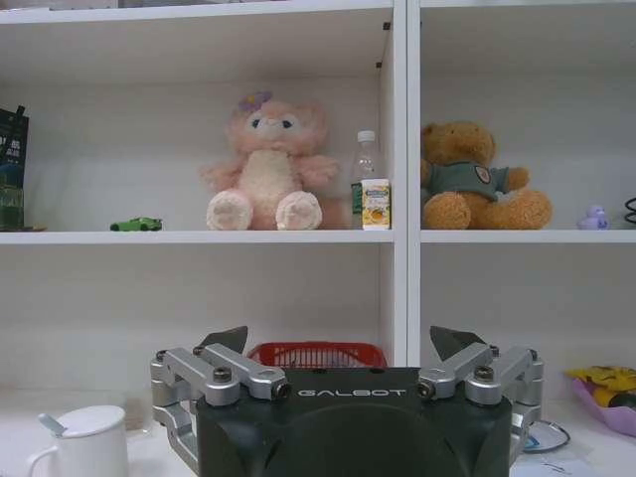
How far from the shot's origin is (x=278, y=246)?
0.823m

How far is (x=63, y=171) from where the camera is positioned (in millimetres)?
850

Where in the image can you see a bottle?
(366, 159)

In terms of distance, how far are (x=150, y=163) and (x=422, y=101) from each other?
589 millimetres

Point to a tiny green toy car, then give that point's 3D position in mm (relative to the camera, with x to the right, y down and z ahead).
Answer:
[135, 225], at (-304, -30, 637)

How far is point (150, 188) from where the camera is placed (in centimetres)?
83.8

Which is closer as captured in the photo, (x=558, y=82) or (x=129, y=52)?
(x=129, y=52)

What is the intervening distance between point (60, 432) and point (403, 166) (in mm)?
571

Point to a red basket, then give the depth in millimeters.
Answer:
(316, 354), 812 millimeters

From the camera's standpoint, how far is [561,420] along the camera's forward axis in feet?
2.329

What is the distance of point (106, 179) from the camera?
0.843 meters

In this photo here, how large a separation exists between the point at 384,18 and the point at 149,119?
52.8 cm

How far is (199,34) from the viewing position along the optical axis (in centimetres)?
63.5

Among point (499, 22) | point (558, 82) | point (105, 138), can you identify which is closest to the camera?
point (499, 22)

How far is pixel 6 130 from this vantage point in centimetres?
80.5

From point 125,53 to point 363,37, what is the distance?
42.3 centimetres

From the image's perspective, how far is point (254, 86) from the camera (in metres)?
0.819

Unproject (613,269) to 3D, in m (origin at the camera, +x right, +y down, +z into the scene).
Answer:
(0.597, 0.054, 0.793)

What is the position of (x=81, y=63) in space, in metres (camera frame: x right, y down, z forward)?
(-0.453, -0.342, 0.732)

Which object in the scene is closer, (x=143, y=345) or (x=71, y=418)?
(x=71, y=418)
